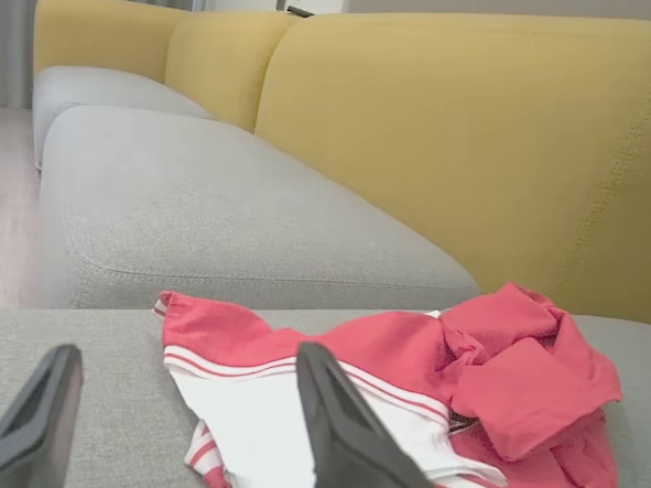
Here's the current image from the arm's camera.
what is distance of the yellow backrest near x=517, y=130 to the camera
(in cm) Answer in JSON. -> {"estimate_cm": 85.4}
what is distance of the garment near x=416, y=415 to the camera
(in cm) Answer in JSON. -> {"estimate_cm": 28.9}
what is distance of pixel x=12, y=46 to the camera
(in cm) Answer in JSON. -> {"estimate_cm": 296.4}
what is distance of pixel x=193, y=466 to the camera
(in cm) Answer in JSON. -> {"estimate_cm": 22.5}
